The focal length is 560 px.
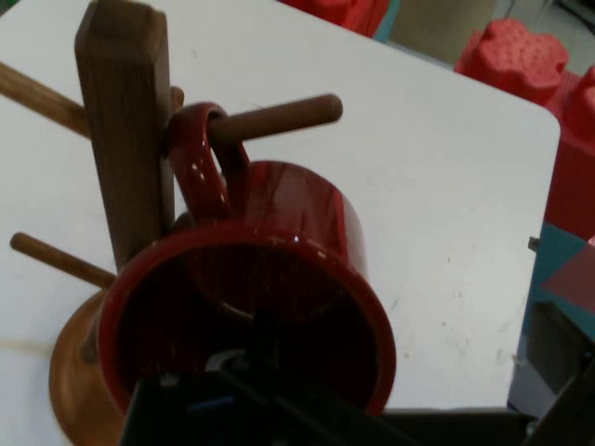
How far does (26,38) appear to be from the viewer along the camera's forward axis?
590 millimetres

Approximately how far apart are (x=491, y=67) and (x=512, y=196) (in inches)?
10.09

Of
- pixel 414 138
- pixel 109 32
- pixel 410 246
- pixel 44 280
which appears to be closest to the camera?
pixel 109 32

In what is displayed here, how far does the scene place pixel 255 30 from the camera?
2.131 feet

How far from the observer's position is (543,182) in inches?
23.15

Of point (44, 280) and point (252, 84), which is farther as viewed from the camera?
point (252, 84)

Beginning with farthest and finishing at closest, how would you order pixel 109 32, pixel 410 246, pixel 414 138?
1. pixel 414 138
2. pixel 410 246
3. pixel 109 32

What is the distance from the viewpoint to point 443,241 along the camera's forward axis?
53.1cm

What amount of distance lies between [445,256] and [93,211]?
1.047 ft

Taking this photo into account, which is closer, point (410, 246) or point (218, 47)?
point (410, 246)

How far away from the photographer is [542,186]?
585 millimetres

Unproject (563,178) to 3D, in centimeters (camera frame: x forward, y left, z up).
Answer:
(81.4, -38.1, 6.2)

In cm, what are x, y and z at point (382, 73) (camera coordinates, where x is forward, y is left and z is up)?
(64.0, -9.6, 16.9)

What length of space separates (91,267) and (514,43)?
677mm

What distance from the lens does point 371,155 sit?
574mm

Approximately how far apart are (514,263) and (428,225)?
86mm

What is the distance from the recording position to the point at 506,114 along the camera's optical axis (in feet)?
2.078

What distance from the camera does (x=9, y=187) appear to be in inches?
19.47

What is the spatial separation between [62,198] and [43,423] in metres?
0.193

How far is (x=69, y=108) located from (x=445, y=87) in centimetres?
51.9

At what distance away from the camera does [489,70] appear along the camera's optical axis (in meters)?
0.753

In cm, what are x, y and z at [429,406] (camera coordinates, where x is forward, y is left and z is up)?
(44.3, -10.3, -14.5)

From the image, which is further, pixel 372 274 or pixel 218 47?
pixel 218 47
